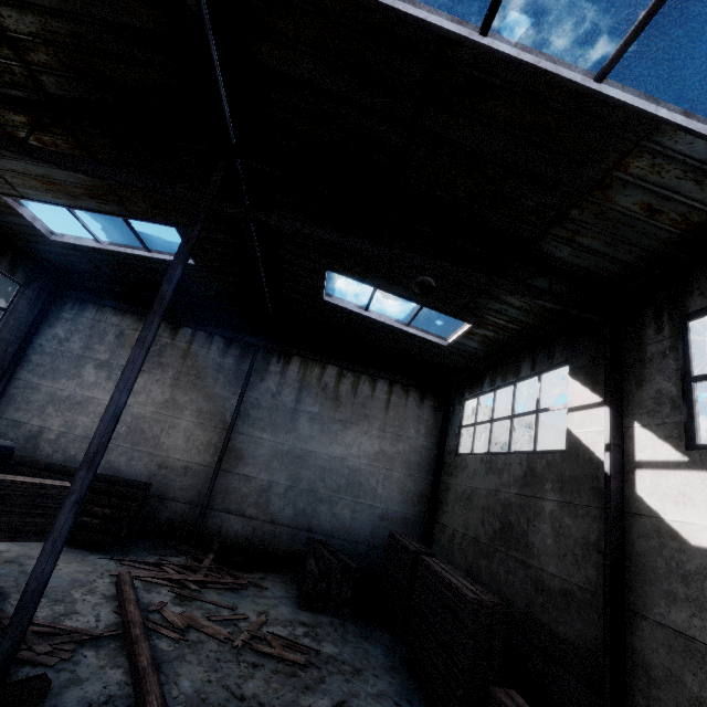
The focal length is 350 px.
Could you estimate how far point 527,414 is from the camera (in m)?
9.04

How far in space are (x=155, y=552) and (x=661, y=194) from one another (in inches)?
544

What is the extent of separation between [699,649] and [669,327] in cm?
434

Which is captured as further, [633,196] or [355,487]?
[355,487]

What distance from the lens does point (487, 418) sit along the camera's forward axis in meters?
32.8

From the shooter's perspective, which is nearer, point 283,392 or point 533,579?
point 533,579

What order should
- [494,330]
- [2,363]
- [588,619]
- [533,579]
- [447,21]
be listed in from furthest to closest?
1. [2,363]
2. [494,330]
3. [533,579]
4. [588,619]
5. [447,21]

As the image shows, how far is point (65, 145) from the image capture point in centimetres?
730

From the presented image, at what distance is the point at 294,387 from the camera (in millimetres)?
13711

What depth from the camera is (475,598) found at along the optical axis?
577 centimetres

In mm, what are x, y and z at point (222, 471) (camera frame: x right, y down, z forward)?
(-4638, 4168, 12523)

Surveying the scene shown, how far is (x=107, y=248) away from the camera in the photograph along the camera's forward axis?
11.1 meters

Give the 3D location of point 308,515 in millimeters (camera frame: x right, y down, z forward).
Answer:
(-1581, 5719, 12492)

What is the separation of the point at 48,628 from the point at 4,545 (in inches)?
172

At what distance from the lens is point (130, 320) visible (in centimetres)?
1359

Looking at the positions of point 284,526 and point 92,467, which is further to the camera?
point 284,526

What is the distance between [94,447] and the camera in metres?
4.85

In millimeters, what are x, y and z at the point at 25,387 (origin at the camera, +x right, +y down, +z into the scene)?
(-11524, 1185, 12438)

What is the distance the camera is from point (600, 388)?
6816 mm

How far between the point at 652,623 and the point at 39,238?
55.4 ft

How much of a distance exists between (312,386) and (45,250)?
10026 mm

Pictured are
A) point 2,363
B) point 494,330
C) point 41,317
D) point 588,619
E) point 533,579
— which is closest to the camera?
point 588,619

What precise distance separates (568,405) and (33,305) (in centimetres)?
1725
